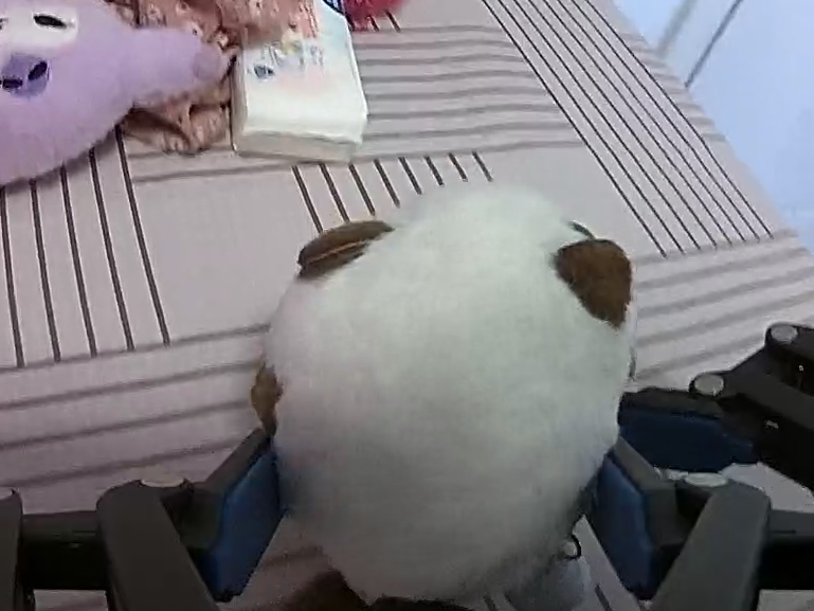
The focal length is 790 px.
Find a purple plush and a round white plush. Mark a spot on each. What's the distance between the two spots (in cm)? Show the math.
Purple plush: pixel (28, 106), depth ≈ 19.8 cm
Round white plush: pixel (450, 412), depth ≈ 12.3 cm
Difference across the image ≈ 13.3 cm
Depth difference = 19.8 - 12.3 = 7.5 cm
Straight-line distance = sqrt(difference across the image^2 + depth difference^2) = sqrt(13.3^2 + 7.5^2) = 15.3 cm
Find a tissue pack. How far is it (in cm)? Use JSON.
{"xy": [302, 86], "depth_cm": 25.6}
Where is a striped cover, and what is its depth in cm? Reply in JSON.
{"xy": [525, 83], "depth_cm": 33.6}
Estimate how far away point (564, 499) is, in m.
0.13
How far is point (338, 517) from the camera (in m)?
0.13
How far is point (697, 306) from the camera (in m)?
0.28
